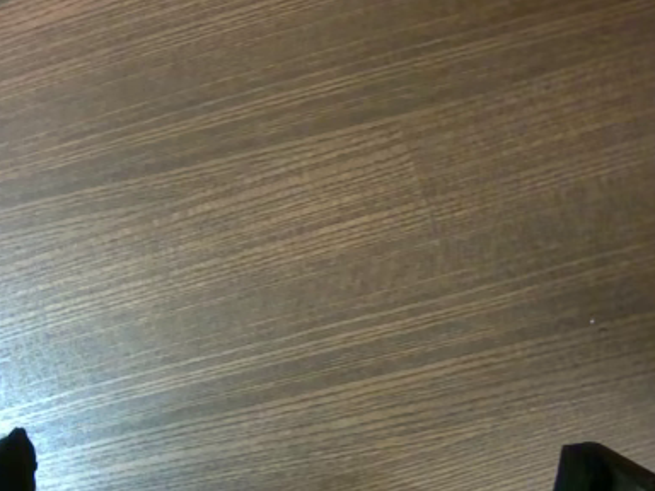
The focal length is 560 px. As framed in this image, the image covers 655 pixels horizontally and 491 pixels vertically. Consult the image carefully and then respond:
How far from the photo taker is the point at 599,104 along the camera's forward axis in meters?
0.266

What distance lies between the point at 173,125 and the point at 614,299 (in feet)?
0.742

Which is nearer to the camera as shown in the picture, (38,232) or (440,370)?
(440,370)

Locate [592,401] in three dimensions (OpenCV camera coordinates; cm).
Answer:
(11.7, 6.9, 24.7)

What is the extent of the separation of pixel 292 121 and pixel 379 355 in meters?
0.121

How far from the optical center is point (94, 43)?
0.290m

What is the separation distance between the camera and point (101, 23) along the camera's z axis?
292 millimetres

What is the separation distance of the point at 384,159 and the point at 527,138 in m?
0.068

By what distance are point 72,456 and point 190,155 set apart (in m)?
0.158

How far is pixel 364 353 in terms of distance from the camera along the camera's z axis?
0.843 feet

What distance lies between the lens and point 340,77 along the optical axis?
27.7cm

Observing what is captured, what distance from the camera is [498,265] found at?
25.8cm

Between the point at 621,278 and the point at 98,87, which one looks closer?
the point at 621,278

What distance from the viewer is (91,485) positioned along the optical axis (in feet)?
0.842

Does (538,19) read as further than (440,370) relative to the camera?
Yes

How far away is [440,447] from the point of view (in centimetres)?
24.8

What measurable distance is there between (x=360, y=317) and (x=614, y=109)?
0.503 feet

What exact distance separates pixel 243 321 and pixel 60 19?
191mm

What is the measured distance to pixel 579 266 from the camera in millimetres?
256

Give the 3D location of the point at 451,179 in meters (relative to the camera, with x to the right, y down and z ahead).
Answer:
(0.058, -0.031, 0.266)

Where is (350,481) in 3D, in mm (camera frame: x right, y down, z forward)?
(10, 108, 249)
